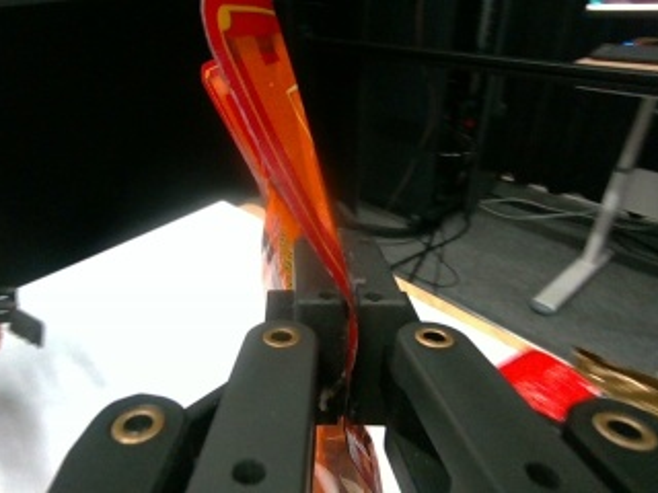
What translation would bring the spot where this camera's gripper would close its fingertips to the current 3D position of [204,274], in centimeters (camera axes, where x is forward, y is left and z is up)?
(53.4, 18.2, -3.5)

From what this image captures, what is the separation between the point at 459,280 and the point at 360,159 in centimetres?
56.7

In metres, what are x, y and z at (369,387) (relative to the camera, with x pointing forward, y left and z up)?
(0.084, -0.007, -0.026)

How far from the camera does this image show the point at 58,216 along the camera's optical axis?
3.840 ft

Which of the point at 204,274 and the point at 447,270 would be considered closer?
the point at 204,274

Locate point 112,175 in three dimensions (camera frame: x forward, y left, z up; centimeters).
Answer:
(126.6, 64.2, 21.0)

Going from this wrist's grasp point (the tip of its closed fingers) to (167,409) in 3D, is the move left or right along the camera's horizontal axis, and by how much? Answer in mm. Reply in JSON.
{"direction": "left", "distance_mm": 19}

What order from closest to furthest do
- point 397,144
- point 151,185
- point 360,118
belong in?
point 151,185 < point 360,118 < point 397,144

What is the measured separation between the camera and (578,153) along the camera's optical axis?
6.680 feet

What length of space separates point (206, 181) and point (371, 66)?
67.8 cm

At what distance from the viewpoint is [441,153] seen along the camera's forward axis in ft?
5.893

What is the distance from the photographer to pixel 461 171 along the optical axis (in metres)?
1.970

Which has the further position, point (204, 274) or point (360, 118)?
point (360, 118)

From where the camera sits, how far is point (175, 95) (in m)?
1.351

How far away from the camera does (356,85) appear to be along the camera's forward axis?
1485 millimetres

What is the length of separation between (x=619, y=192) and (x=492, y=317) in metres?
0.579

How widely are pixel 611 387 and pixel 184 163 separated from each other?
1.402m

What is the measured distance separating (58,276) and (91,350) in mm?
188

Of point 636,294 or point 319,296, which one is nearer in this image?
point 319,296

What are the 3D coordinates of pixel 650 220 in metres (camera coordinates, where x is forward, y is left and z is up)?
(1.950, -1.310, 0.105)

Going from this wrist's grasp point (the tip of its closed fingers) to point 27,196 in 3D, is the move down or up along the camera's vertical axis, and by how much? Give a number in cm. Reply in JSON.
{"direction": "up", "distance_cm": 13.8}

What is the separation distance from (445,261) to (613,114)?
0.911 meters

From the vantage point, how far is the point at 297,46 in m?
1.502

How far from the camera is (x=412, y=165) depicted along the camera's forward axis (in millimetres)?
1725

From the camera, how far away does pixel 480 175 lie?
1.793 metres

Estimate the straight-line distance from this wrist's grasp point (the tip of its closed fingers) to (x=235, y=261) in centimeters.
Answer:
57.9

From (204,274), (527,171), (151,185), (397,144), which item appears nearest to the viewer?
(204,274)
